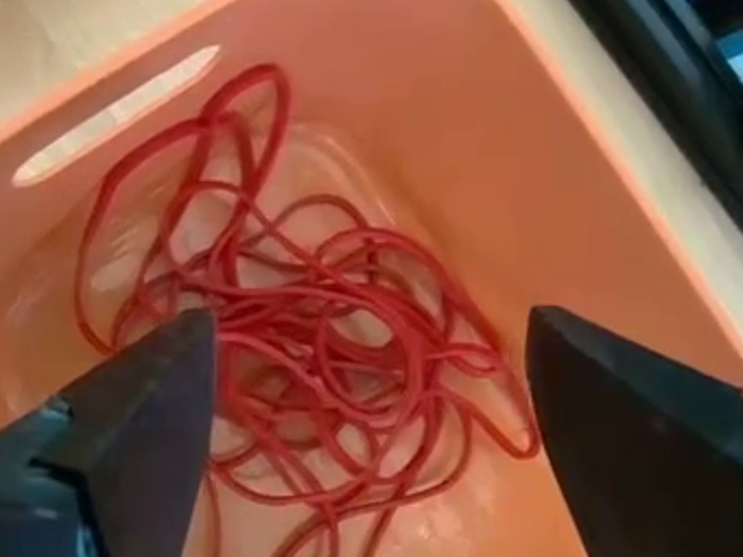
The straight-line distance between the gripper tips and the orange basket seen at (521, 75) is 3 in.
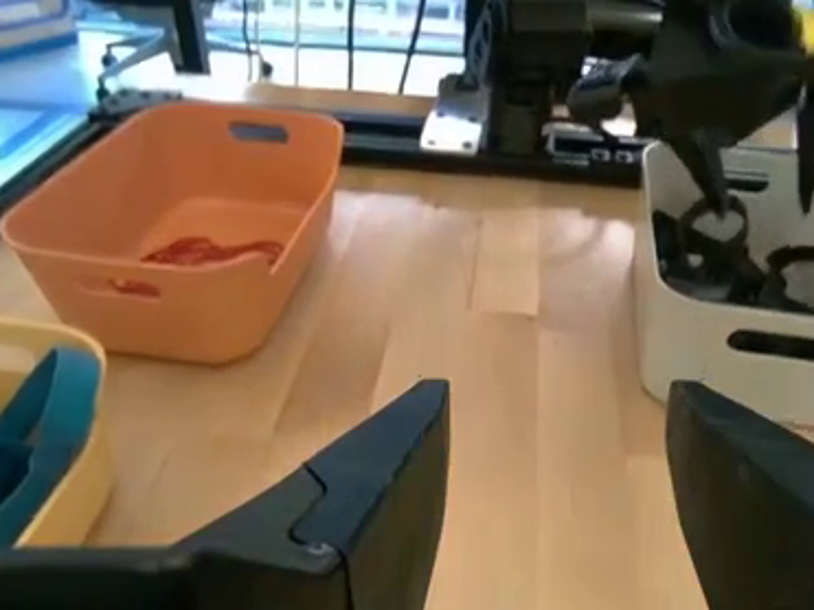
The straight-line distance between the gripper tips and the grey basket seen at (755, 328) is 11 in.
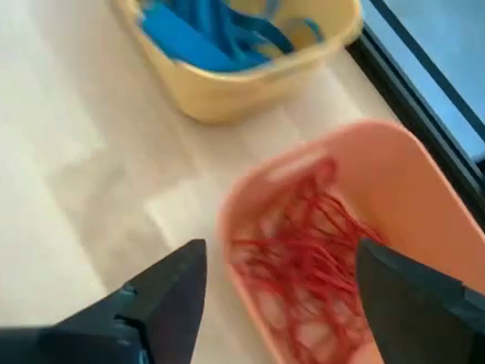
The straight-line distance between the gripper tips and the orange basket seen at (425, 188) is 7 in.
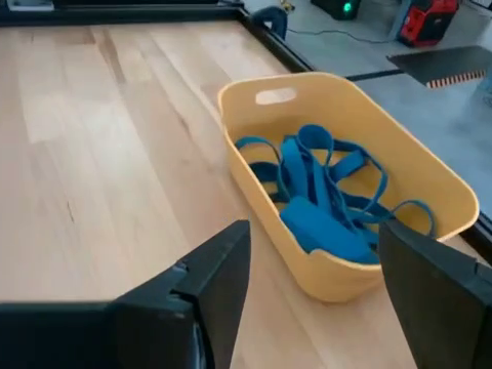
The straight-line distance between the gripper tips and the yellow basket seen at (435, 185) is 8 in.
